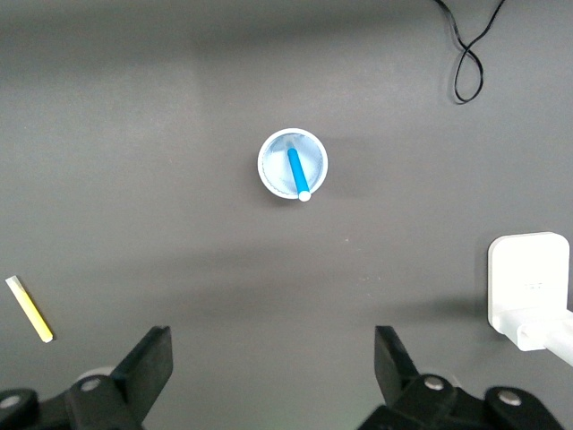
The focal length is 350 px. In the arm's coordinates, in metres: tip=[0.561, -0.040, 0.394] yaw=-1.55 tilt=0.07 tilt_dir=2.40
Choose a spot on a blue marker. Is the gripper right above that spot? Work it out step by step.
Blue marker: pixel (303, 190)
Spot straight below the gripper: (292, 211)
Offset right in the picture ≈ 0.018 m
Offset up in the picture ≈ 0.045 m
Picture right, in the arm's axes = (cos(yaw), sin(yaw)) = (cos(-1.55), sin(-1.55)) = (0.021, -1.000)
Picture up, in the arm's axes = (-sin(yaw), cos(yaw)) = (1.000, 0.021)
Move = offset right × picture right + offset up × picture up = 0.018 × (0.021, -1.000) + 0.045 × (1.000, 0.021) = (0.045, -0.017) m
New position = tip + move = (0.561, -0.040) + (0.045, -0.017) = (0.606, -0.057) m
Length of the move = √(0.045² + (-0.017)²) = 0.048 m
Lined up (within 0.02 m)? 0.048 ≥ 0.02, so no
